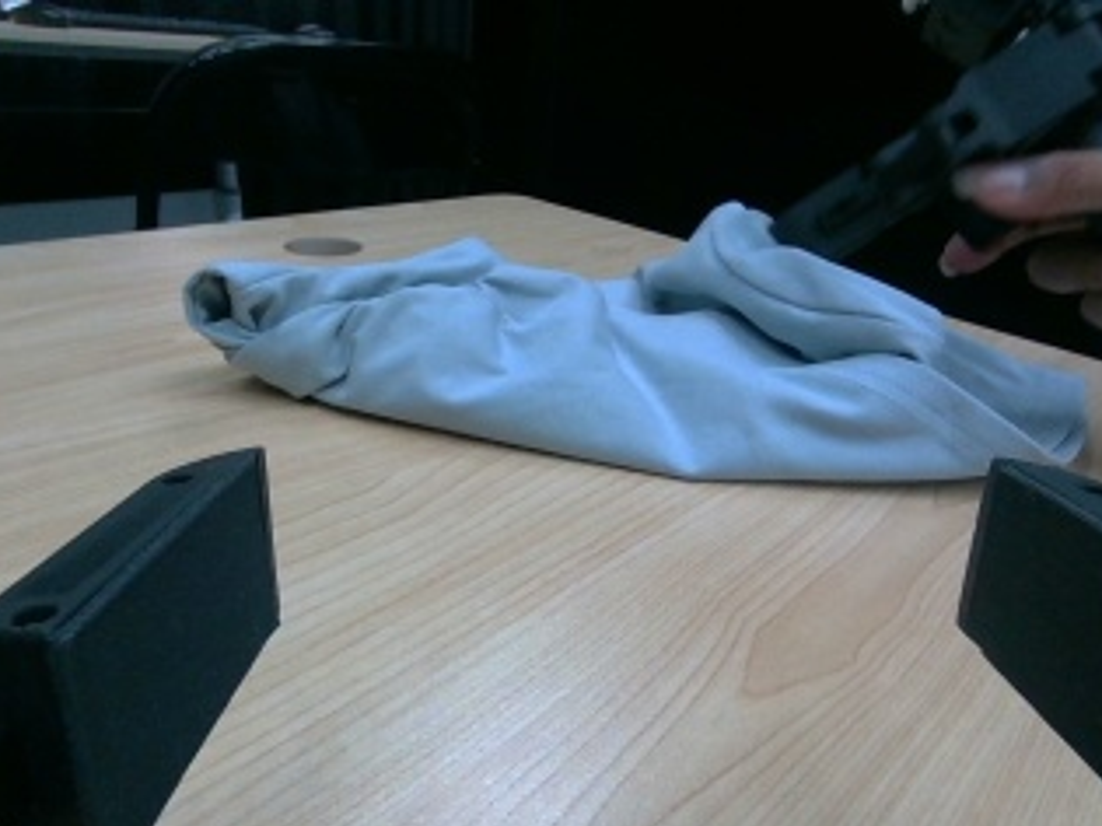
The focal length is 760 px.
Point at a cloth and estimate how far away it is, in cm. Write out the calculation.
Pixel: (736, 365)
Opposite edges: (196, 330), (994, 347)
Size in pixels = sqrt((994 - 196)^2 + (347 - 330)^2) = 798 px
Physical size: about 30.0 cm
Depth = focal length * physical size / size in pixels = 760 * 30.0 / 798 = 28.6 cm
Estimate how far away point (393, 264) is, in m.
0.296
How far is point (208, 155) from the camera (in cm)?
77.9
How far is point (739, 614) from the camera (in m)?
0.198
